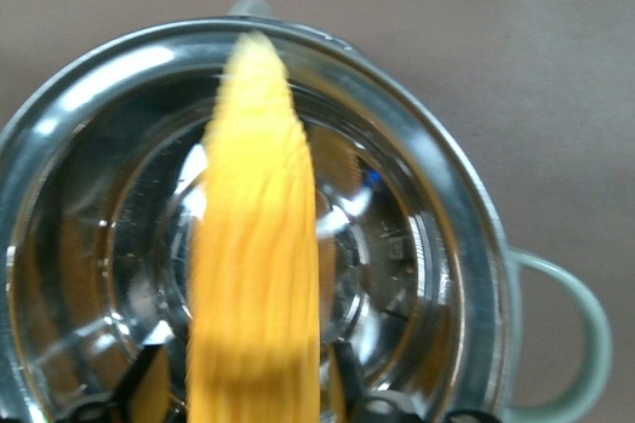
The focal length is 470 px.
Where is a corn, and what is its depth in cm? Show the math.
Pixel: (253, 348)
Opposite edges: (192, 257), (316, 257)
Size in pixels = 316 - 192 = 124 px
Real size ~ 4.5 cm
Depth = focal length * real size / size in pixels = 470 * 4.5 / 124 = 17.1 cm
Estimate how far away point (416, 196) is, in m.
0.209
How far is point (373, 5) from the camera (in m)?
0.302
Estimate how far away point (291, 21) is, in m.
0.313
